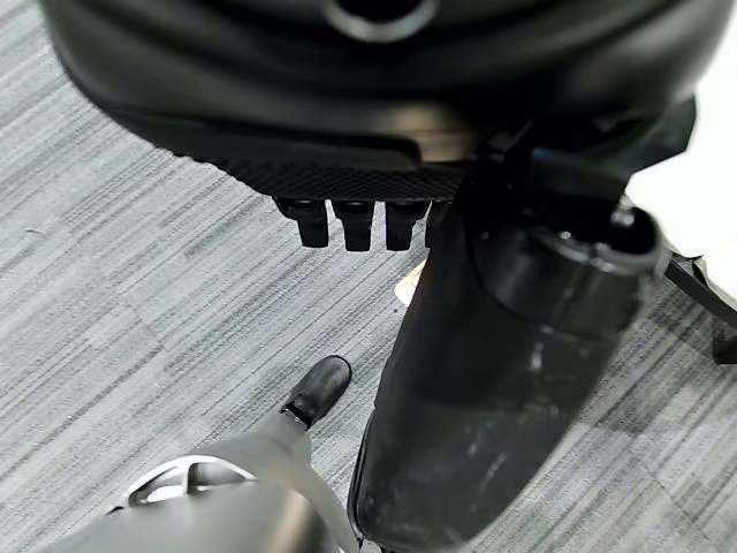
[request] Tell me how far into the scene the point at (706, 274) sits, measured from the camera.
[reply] about 28.0 cm
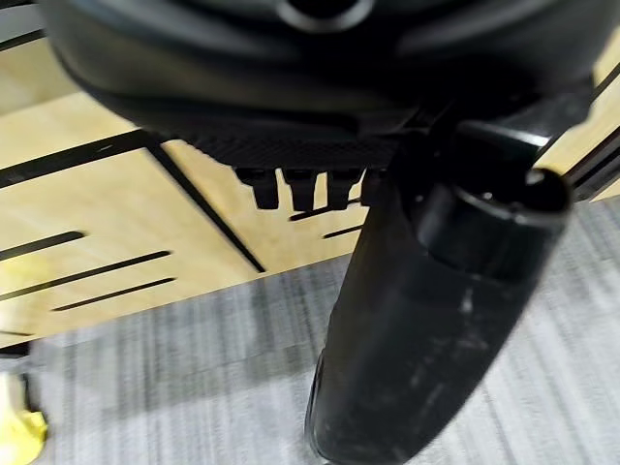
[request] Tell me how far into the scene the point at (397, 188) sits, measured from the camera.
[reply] about 5.8 cm
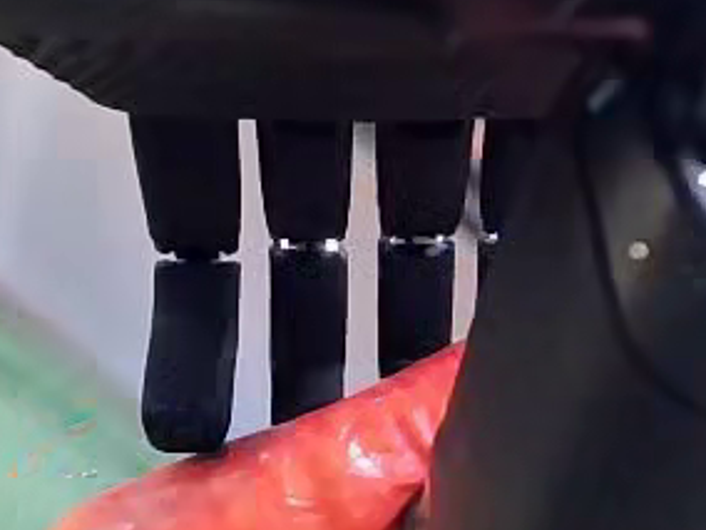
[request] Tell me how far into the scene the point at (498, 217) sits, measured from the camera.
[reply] about 13.8 cm
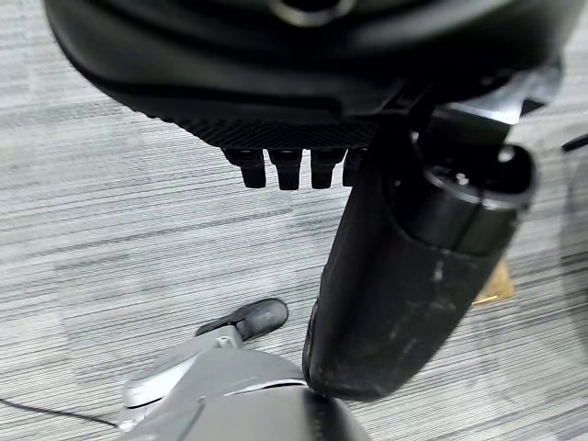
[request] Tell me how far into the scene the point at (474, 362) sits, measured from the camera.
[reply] about 65.0 cm
